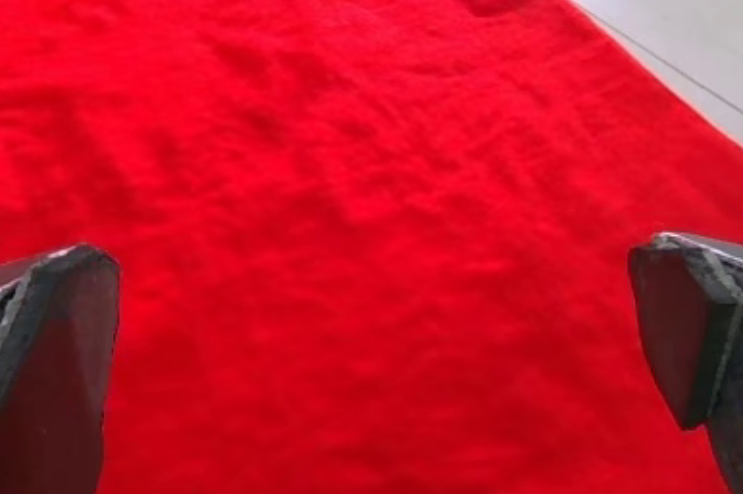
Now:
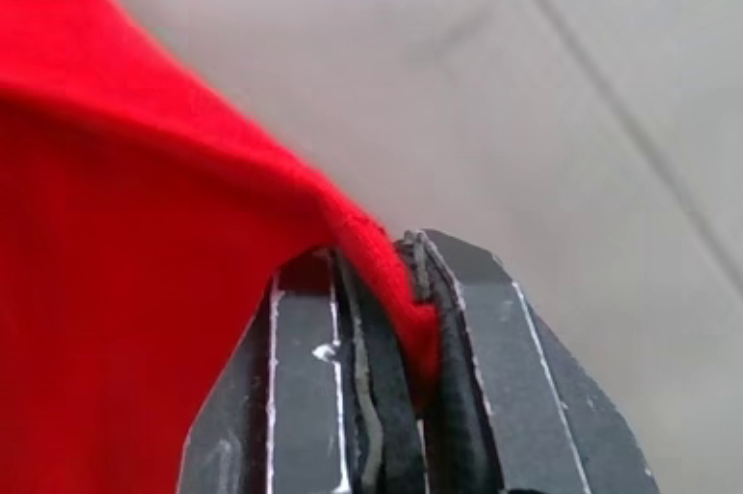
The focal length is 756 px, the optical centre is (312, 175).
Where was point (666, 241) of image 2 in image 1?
out of view
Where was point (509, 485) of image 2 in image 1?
on the gripper
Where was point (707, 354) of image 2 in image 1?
out of view
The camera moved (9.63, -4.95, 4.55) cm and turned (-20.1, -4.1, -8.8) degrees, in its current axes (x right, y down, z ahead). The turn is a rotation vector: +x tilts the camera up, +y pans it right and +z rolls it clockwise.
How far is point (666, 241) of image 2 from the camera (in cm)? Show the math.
Same point in image 1: out of view, so can't triangulate
Estimated depth ≈ 13.9 cm
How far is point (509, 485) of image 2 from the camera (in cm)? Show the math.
Same point in image 1: it moves with the camera, so can't triangulate
Estimated depth ≈ 5.7 cm
